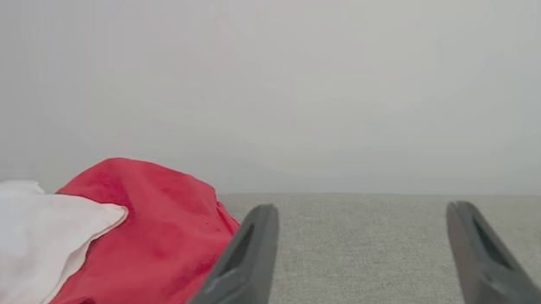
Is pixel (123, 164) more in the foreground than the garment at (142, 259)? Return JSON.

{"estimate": false}

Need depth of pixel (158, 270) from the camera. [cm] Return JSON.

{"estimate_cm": 30.3}

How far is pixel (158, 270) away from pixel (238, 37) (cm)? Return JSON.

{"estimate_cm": 34.0}

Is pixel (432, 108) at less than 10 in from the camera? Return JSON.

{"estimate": false}

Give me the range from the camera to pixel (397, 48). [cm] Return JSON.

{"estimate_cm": 55.3}

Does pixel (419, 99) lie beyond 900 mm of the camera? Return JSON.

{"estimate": false}

